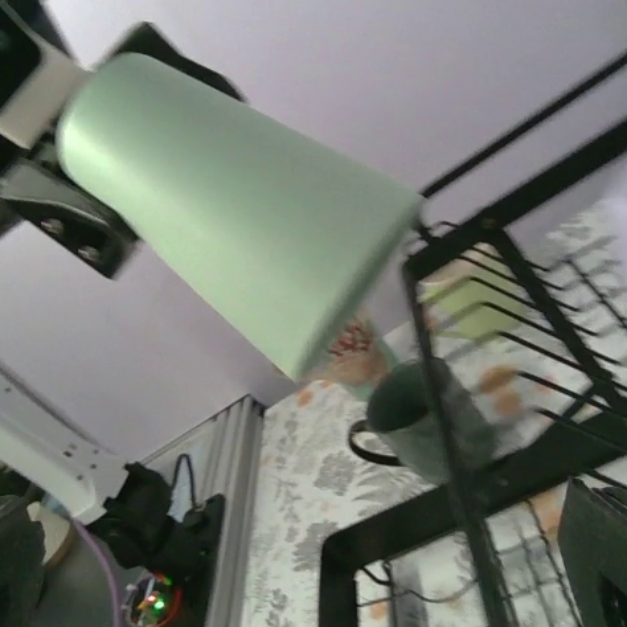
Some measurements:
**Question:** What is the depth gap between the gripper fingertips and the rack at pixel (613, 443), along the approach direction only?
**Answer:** 247 mm

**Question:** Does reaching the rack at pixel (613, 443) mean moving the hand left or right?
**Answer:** right

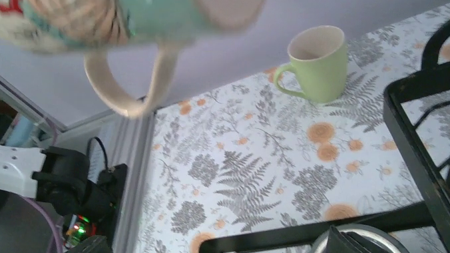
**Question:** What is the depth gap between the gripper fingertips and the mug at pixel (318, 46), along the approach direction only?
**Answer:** 412 mm

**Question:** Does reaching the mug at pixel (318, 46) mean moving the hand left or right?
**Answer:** right

